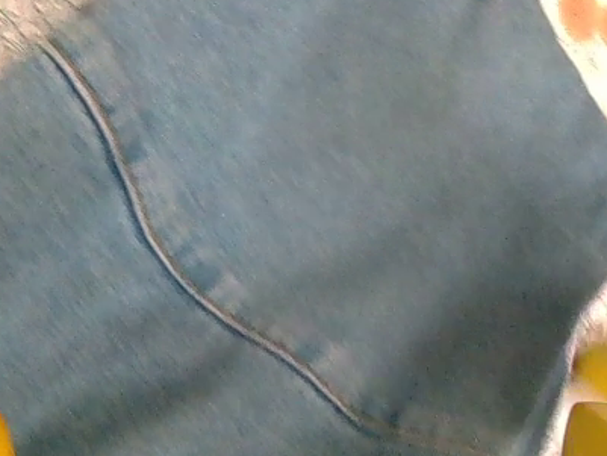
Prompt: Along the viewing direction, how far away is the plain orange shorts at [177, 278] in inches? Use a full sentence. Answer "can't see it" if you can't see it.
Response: can't see it

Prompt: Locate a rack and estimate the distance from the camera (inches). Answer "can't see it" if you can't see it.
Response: can't see it

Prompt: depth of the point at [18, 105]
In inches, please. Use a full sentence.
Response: Relative to the camera, the point at [18, 105] sits at a depth of 5.2 inches.

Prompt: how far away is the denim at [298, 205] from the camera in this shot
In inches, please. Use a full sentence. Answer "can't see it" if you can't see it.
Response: In this image, the depth of the denim at [298, 205] is roughly 8.6 inches.

